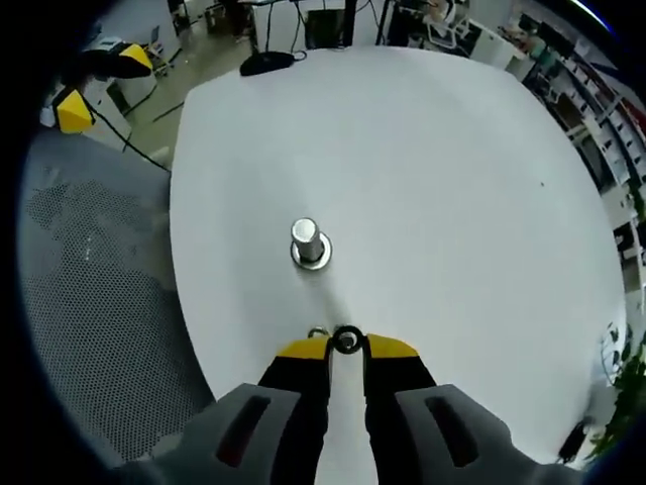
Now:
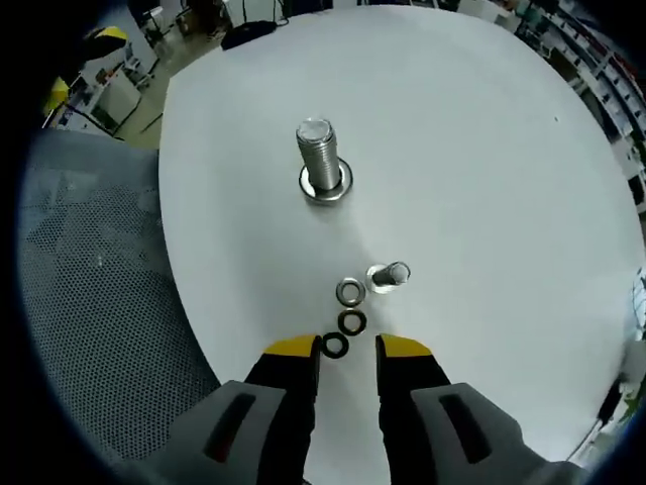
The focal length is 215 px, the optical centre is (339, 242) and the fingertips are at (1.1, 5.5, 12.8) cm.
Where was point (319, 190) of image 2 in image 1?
[305, 259]
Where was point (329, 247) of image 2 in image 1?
[309, 304]
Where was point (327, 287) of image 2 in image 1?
[304, 332]
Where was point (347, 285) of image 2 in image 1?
[319, 333]
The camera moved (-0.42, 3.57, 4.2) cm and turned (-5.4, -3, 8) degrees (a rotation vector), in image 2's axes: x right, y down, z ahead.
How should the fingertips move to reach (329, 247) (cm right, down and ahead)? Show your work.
In image 1: (309, 304)
Lens distortion: too large to triangulate
Depth ≈ 14.7 cm
Right of the camera = (x − centre x) × depth / focal length = (329 − 339) × 14.7 / 215 = -0.7 cm
Down from the camera = (y − centre y) × depth / focal length = (247 − 242) × 14.7 / 215 = 0.3 cm
Offset = (right, down, depth) − fingertips = (-0.7, 0.3, 14.7) − (1.1, 5.5, 12.8) = (-1.8, -5.2, 1.9) cm
Would closing now pinch that exact spot? no
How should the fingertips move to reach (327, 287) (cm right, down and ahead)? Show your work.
In image 1: (304, 332)
Lens distortion: too large to triangulate
Depth ≈ 14.1 cm
Right of the camera = (x − centre x) × depth / focal length = (327 − 339) × 14.1 / 215 = -0.8 cm
Down from the camera = (y − centre y) × depth / focal length = (287 − 242) × 14.1 / 215 = 3.0 cm
Offset = (right, down, depth) − fingertips = (-0.8, 3.0, 14.1) − (1.1, 5.5, 12.8) = (-1.9, -2.5, 1.3) cm
Would closing now pinch that exact spot? no
